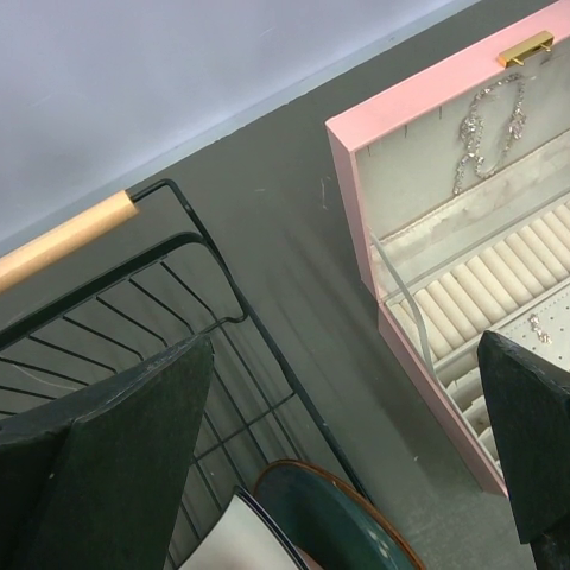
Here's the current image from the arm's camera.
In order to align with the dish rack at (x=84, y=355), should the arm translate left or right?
left

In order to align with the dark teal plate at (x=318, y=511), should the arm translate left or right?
left

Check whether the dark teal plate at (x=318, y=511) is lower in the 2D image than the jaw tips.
yes

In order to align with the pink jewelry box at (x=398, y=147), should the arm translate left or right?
right

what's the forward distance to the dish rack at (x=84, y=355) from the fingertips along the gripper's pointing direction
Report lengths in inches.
6.2 inches

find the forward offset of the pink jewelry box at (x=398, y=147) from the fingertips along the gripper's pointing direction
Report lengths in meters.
0.171 meters

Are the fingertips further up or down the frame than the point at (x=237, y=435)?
up

